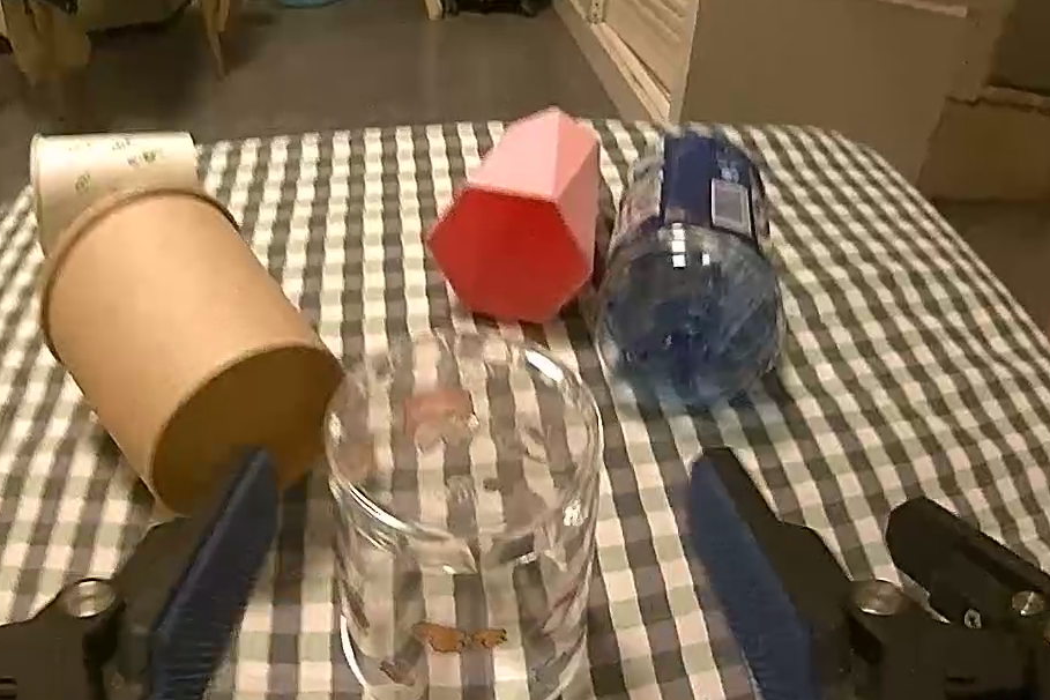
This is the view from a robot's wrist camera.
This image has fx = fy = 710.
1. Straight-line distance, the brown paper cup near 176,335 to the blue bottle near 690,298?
17.0 cm
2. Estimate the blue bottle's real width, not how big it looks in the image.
6.3 cm
